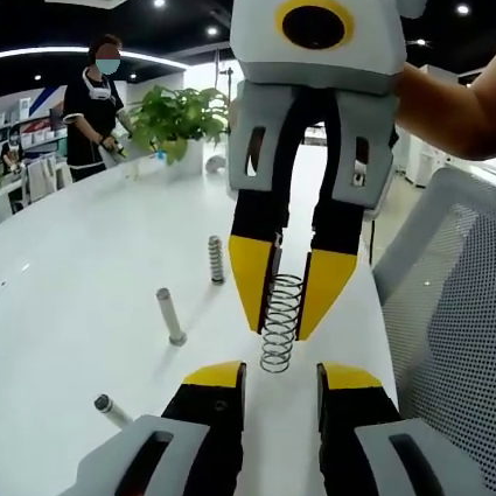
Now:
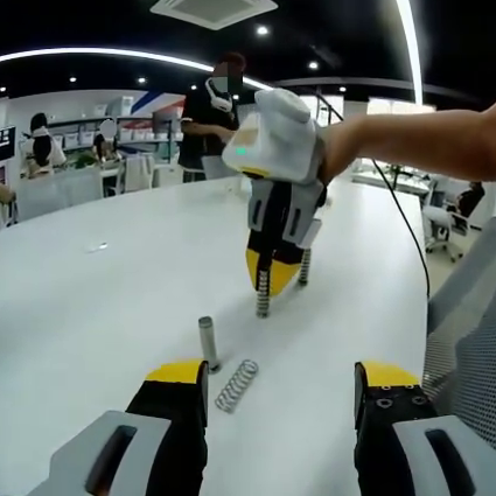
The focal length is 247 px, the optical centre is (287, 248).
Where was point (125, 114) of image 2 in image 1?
[23, 118]
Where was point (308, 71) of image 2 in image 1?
[207, 38]
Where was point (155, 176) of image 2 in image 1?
[59, 177]
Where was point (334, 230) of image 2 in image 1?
hidden
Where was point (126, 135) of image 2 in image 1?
[27, 140]
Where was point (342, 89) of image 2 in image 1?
hidden
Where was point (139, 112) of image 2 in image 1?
[37, 112]
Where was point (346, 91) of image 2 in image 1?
hidden
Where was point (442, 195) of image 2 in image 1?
hidden
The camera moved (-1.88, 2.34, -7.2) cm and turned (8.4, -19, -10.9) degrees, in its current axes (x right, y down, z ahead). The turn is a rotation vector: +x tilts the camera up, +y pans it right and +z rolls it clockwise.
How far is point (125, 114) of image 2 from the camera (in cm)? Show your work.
Same point in image 1: (23, 118)
Lens distortion: too large to triangulate
Depth ≈ 372.8 cm
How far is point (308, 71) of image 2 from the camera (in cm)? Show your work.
Same point in image 1: (207, 38)
Lens distortion: too large to triangulate
Depth ≈ 420.4 cm
